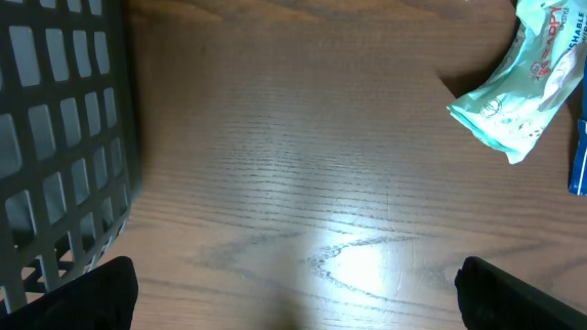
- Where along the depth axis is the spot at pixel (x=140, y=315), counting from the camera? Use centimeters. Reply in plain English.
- The camera sees the spot at pixel (x=140, y=315) at a depth of 36.0 cm.
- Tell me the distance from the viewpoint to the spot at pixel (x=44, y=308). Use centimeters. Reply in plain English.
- From the lens, the spot at pixel (x=44, y=308) is about 6.6 cm away.
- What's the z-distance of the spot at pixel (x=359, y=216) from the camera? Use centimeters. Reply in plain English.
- The spot at pixel (x=359, y=216) sits 29.6 cm from the camera.
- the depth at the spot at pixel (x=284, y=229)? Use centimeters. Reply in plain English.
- In this image, the depth of the spot at pixel (x=284, y=229) is roughly 30.8 cm.
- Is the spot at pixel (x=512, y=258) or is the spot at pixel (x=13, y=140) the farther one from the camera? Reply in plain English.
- Of the spot at pixel (x=512, y=258) and the spot at pixel (x=13, y=140), the more remote from the camera is the spot at pixel (x=512, y=258).
